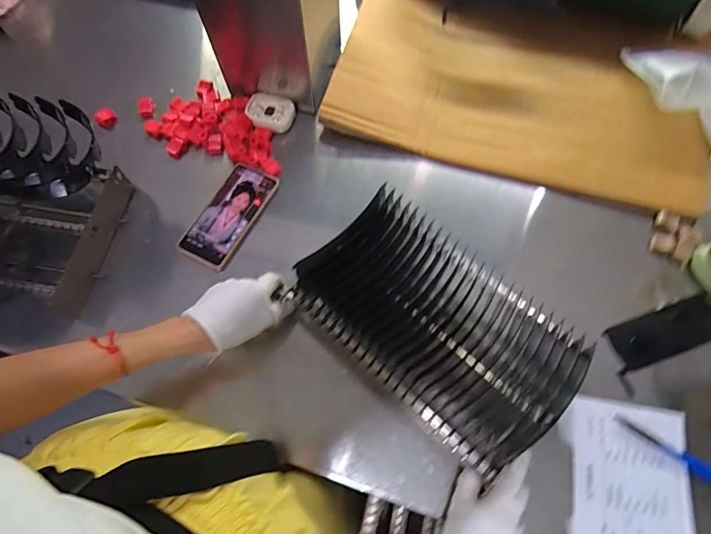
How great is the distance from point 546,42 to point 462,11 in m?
0.148

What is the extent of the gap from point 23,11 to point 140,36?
0.775 feet

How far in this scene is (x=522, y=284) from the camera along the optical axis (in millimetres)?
607

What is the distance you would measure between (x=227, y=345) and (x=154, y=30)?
2.323 ft

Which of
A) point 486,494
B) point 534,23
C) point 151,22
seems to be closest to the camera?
point 486,494

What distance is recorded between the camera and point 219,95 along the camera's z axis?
28.31 inches

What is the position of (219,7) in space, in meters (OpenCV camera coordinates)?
(-0.258, -0.489, 0.807)

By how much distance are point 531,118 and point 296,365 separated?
54.4 cm

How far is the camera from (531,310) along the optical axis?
0.594 metres

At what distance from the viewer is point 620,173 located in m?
0.639

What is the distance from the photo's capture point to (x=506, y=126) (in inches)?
26.46

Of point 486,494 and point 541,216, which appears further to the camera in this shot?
point 541,216

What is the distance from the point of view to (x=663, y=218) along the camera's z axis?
621 millimetres

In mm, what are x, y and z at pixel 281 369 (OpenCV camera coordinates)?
(-126, 173, 727)

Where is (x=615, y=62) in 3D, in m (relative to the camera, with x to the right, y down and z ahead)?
(0.419, -0.331, 0.706)

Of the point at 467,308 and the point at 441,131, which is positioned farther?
the point at 441,131

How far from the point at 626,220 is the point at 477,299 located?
24.5cm

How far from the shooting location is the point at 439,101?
0.690 m

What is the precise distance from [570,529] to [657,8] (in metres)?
0.750

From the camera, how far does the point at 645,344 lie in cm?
63.9

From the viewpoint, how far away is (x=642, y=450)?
20.11 inches

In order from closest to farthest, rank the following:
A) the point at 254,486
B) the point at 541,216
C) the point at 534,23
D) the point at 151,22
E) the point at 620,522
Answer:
the point at 254,486
the point at 620,522
the point at 541,216
the point at 534,23
the point at 151,22

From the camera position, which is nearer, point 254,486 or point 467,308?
point 254,486
